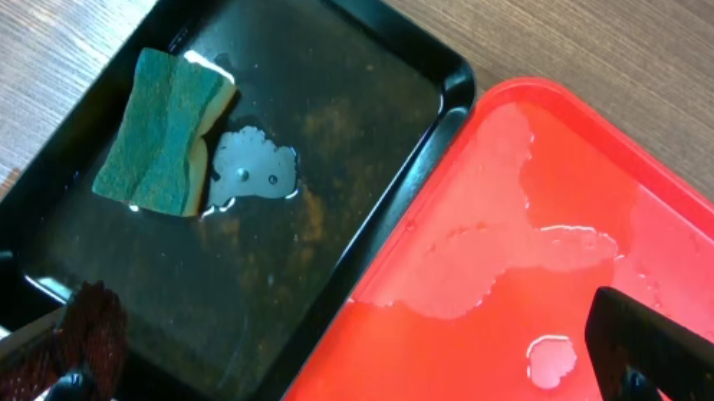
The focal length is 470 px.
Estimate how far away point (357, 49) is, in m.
0.32
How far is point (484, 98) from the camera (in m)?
0.32
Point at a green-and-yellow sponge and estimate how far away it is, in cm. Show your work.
Position in the image: (151, 171)
Endpoints: (142, 208), (187, 60)
Size in the image = √((187 - 142)² + (208 - 60)²) = 155 px
Real size ≈ 9.1 cm
Depth = focal length · real size / size in the image = 470 · 9.1 / 155 = 27.6 cm
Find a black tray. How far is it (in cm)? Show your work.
Position in the image: (232, 279)
Endpoints: (87, 90), (355, 279)
Size in the image = √((355 - 87)² + (279 - 90)²) = 328 px
Real size ≈ 19.4 cm
Depth = focal length · real size / size in the image = 470 · 19.4 / 328 = 27.8 cm
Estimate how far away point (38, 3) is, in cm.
30.1
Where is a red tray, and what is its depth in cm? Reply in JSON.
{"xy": [550, 214], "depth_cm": 32.6}
